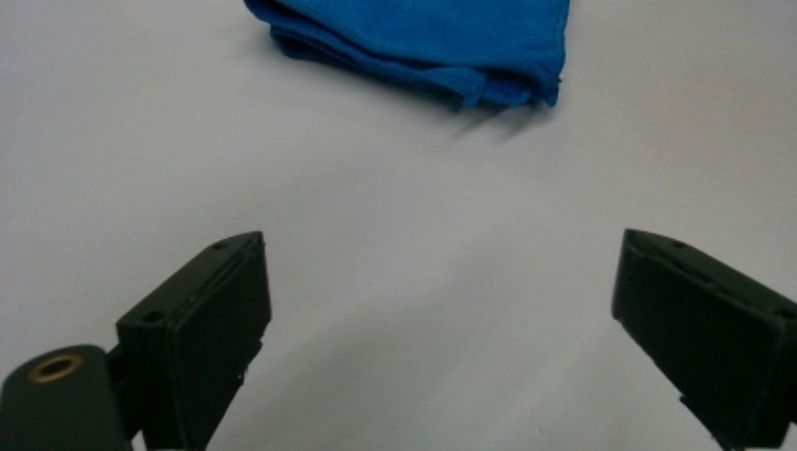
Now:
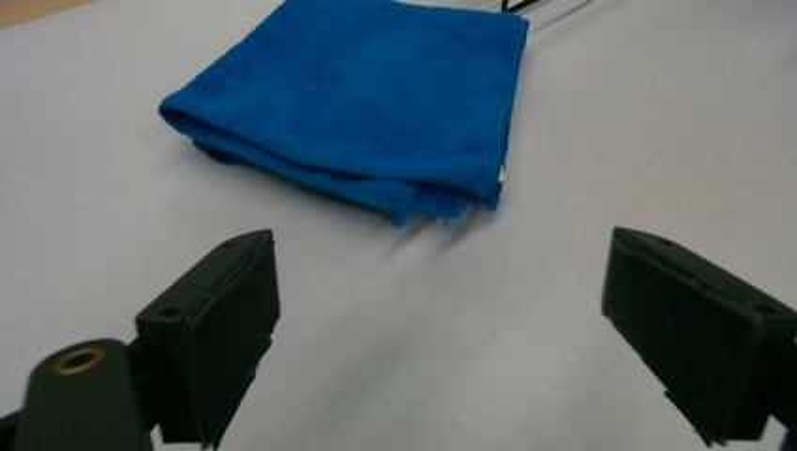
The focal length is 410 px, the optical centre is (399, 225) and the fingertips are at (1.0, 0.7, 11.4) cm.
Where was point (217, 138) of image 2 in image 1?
[295, 24]
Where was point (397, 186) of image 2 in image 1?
[467, 73]
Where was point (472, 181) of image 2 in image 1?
[540, 68]
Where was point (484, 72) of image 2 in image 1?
[538, 2]
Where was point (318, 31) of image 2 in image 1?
out of view
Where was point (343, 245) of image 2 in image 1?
[412, 128]
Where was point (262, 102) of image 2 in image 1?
[334, 2]
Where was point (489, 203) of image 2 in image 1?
[549, 99]
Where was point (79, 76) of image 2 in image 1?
out of view
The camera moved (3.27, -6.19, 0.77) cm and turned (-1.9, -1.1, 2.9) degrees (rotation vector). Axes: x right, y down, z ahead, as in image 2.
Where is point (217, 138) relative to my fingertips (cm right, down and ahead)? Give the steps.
Match in image 1: (295, 24)
Lens distortion: small
With the camera's turn undone = (295, 24) rotated by (1.9, 1.1, -2.9) degrees = (291, 13)
Disparity in y = 13 - 138 = -125 px
Pixels from centre = 13 - 225 = -212 px
Depth = (focal length × move down - pixels from centre × move ahead) / disparity = (410 × (-6.19) - (-212) × 0.77) / (-125) = (-2537.9 - (-163.24)) / (-125) = -2374.66 / (-125) = 19.0 cm
Right of the camera = (x - centre x) × depth / focal length = (217 - 399) × 19.0 / 410 = -8.4 cm
Down from the camera = (y - centre y) × depth / focal length = (138 - 225) × 19.0 / 410 = -4.0 cm
From the fingertips = (right, down, depth) - fingertips = (-8.4, -4.0, 19.0) - (1.0, 0.7, 11.4) = (-9.4, -4.7, 7.6) cm
Between the fingers? no
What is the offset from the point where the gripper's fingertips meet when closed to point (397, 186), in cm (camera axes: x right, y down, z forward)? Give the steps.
Match in image 1: (467, 73)
Lens distortion: small
With the camera's turn undone = (467, 73) rotated by (1.9, 1.1, -2.9) degrees = (468, 53)
Disparity in y = 53 - 186 = -133 px
Pixels from centre = 53 - 225 = -172 px
Depth = (focal length × move down - pixels from centre × move ahead) / disparity = (410 × (-6.19) - (-172) × 0.77) / (-133) = (-2537.9 - (-132.44)) / (-133) = -2405.46 / (-133) = 18.1 cm
Right of the camera = (x - centre x) × depth / focal length = (397 - 399) × 18.1 / 410 = -0.1 cm
Down from the camera = (y - centre y) × depth / focal length = (186 - 225) × 18.1 / 410 = -1.7 cm
From the fingertips = (right, down, depth) - fingertips = (-0.1, -1.7, 18.1) - (1.0, 0.7, 11.4) = (-1.1, -2.4, 6.7) cm
Between the fingers? no
